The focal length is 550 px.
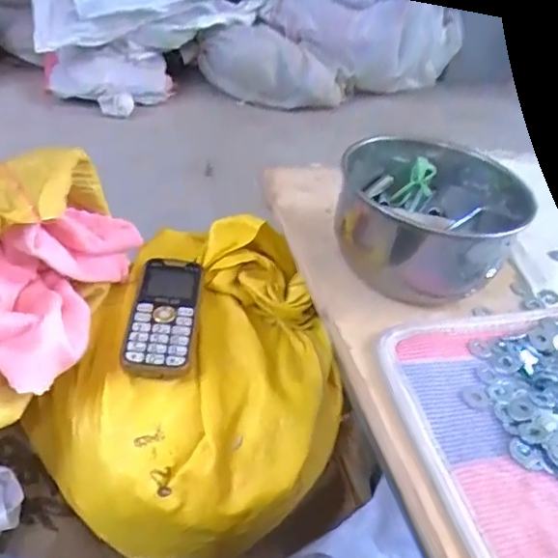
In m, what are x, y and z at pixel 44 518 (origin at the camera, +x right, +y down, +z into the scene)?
(-0.204, 0.209, 0.480)

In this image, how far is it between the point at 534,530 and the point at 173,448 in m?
0.257

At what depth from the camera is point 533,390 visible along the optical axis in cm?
41.1

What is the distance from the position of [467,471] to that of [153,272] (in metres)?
0.317

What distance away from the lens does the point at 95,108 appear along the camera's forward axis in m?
1.759

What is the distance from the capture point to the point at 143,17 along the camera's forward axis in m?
2.178

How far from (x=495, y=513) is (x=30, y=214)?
0.372 m

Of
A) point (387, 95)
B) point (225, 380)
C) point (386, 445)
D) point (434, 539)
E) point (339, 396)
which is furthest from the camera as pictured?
point (387, 95)

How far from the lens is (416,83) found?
267.2 cm

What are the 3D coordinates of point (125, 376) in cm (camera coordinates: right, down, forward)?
(-12.5, 7.9, 45.0)

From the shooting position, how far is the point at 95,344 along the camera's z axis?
47.4 cm

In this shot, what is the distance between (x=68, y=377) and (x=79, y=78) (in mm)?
1683

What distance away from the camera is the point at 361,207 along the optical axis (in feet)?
1.649

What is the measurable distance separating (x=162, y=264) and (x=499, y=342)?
0.311 meters

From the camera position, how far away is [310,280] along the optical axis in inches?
20.64

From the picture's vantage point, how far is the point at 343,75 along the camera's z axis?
2426 mm

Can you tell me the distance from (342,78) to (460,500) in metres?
2.338

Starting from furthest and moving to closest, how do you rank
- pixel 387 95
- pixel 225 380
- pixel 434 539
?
1. pixel 387 95
2. pixel 225 380
3. pixel 434 539

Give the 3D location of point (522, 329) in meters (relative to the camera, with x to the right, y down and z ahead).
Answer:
(0.207, 0.043, 0.467)

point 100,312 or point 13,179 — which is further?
point 100,312

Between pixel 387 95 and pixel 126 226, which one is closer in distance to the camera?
pixel 126 226

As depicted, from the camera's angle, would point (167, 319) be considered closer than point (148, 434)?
No

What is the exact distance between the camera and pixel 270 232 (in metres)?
0.561
